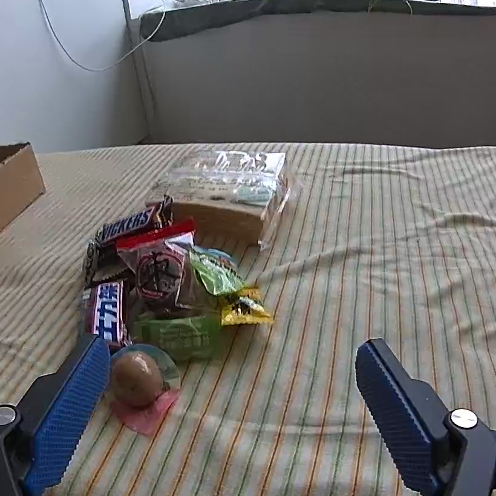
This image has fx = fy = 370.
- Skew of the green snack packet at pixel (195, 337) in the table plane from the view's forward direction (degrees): 88
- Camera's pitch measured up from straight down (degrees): 54
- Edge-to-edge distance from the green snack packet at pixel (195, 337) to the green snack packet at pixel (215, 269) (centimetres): 1.4
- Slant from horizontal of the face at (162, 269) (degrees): 17
